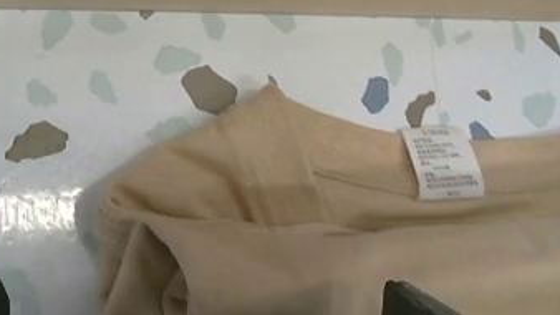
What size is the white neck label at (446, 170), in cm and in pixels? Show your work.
True size ~ 3.1 cm
Edges: (434, 127), (455, 200)
Size in pixels = sqrt((455 - 434)**2 + (200 - 127)**2) = 76 px
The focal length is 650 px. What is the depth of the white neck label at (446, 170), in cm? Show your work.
Depth = focal length * true size / size in pixels = 650 * 3.1 / 76 = 26.5 cm
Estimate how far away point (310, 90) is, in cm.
24.3
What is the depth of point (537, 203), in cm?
27.7
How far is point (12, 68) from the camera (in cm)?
19.9
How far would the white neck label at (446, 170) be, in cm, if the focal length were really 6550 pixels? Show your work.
Depth = focal length * true size / size in pixels = 6550 * 3.1 / 76 = 267.2 cm
